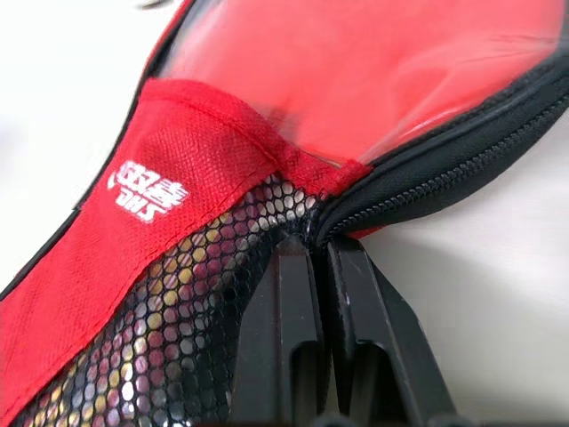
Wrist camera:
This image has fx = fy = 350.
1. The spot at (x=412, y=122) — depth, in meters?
roughly 0.094 m
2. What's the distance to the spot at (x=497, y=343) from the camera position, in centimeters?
roughly 8.7 cm
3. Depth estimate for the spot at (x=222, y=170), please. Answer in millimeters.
roughly 98 mm
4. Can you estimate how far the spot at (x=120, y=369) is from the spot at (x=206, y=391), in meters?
roughly 0.023 m
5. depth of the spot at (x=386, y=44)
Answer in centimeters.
roughly 11.0 cm
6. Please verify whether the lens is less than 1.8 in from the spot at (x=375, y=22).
no
